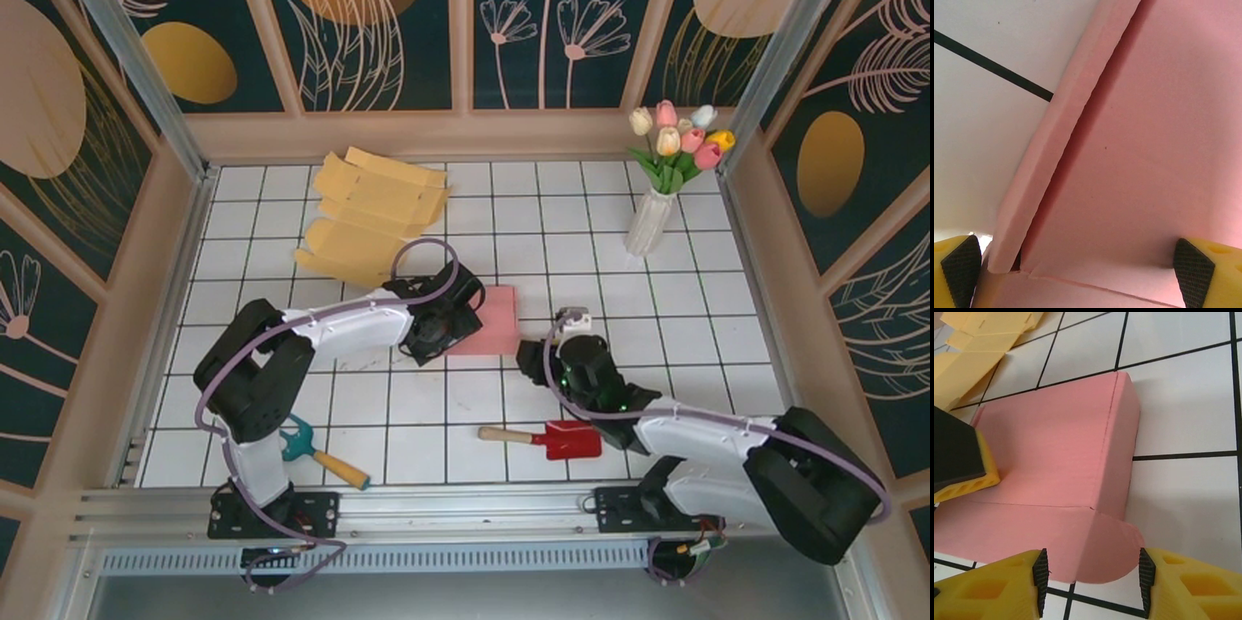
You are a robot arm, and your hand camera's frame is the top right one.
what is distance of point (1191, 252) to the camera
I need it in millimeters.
83 millimeters
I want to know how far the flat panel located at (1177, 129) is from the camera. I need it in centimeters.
8.6 centimeters
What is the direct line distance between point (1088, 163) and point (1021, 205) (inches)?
0.9 inches
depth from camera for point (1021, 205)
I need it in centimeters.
7.1 centimeters
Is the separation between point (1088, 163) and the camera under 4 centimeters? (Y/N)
N
